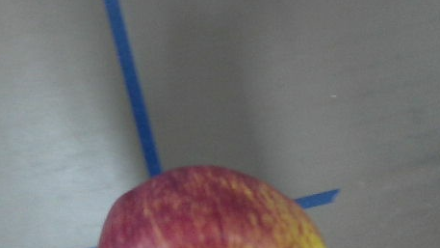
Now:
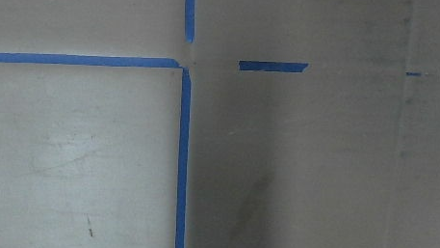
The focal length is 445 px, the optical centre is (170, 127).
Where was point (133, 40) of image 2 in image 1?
hidden
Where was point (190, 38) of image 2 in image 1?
hidden
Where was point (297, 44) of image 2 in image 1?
[321, 168]
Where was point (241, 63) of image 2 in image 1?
hidden
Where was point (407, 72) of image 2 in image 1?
out of view
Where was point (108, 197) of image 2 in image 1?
out of view
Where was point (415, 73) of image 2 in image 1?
out of view
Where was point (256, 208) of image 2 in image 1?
out of view
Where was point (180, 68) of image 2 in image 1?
hidden
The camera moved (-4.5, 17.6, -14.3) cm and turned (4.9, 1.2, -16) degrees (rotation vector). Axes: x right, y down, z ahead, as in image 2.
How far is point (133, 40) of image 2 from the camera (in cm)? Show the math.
Same point in image 1: hidden, so can't triangulate
Estimated depth ≈ 47.4 cm
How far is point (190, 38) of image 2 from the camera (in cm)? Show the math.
Same point in image 1: hidden, so can't triangulate
Estimated depth ≈ 47.4 cm
